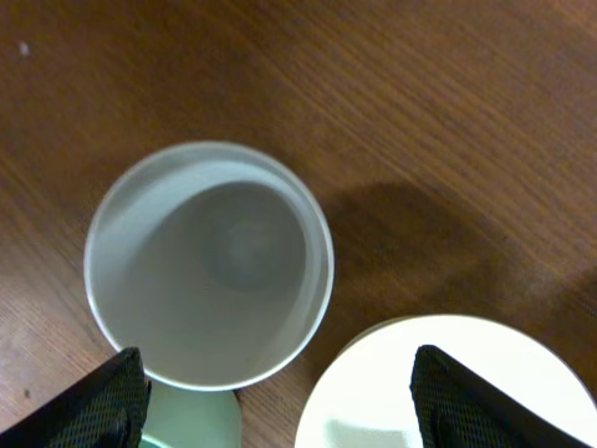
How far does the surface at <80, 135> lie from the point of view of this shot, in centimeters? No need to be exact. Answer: 21 cm.
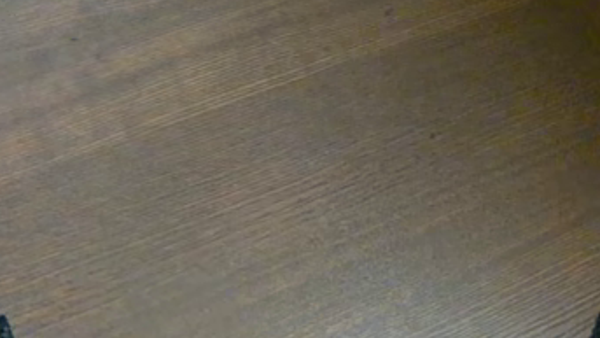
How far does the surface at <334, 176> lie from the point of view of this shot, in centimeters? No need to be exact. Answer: 43 cm.
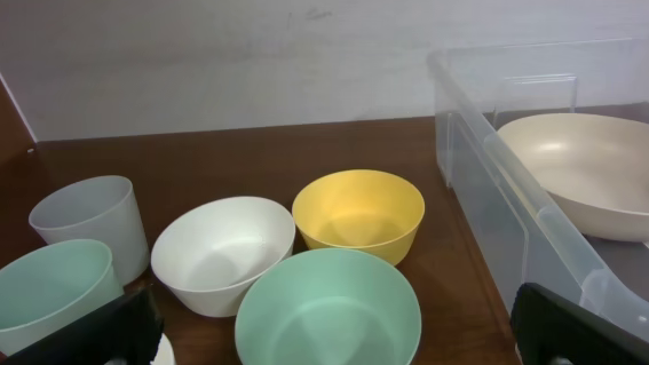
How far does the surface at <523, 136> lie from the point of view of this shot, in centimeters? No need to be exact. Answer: 43 cm.
